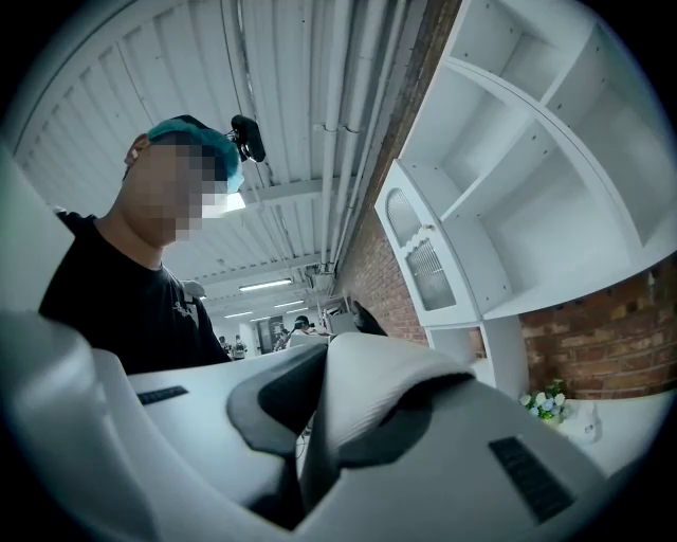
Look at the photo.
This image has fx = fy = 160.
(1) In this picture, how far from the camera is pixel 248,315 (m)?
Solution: about 3.55 m
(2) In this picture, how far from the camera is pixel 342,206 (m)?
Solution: about 1.69 m
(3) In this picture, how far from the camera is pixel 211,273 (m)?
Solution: about 3.02 m
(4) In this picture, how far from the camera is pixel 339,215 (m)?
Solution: about 1.82 m
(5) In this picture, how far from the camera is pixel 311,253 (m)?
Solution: about 3.40 m
